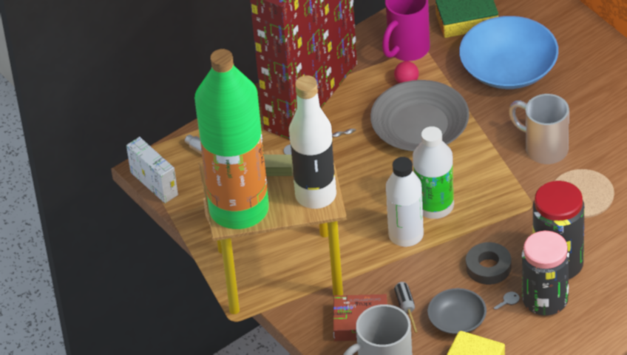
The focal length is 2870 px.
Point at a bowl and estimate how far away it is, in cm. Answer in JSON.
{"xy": [457, 310], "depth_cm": 428.4}
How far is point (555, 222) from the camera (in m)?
4.218
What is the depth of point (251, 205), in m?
4.144
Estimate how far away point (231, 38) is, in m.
4.935
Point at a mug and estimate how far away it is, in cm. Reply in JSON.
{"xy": [544, 127], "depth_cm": 441.9}
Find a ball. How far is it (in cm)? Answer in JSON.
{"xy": [406, 72], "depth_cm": 458.3}
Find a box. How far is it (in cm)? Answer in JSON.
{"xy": [152, 170], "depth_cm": 443.9}
